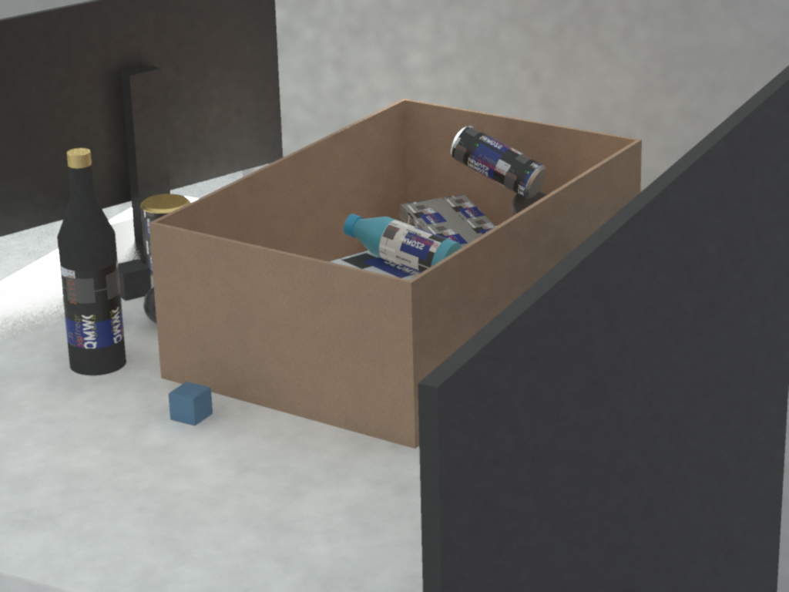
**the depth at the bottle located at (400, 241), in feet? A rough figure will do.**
9

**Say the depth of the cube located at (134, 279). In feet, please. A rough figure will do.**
10

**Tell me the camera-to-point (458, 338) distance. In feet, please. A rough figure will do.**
8

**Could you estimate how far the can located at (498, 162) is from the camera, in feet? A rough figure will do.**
9

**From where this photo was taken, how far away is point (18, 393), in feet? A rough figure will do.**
9

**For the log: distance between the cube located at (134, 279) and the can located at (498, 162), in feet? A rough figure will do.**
2

